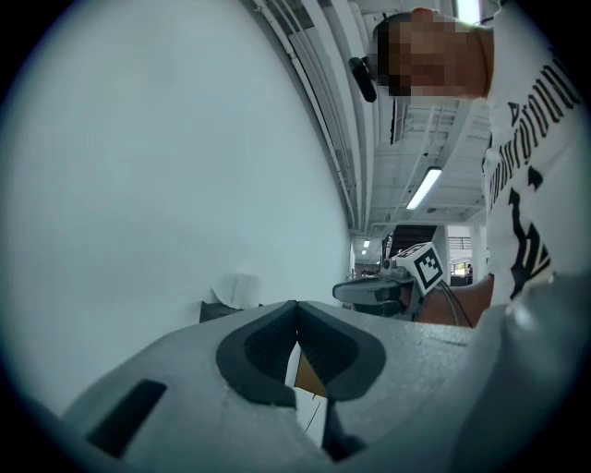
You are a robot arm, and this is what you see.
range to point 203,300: 0.32 m.
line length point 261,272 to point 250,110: 0.66 m.
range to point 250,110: 0.43 m.
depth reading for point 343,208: 2.65 m.
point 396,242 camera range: 3.72 m.
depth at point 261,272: 0.55 m.
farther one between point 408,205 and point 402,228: Point 402,228.
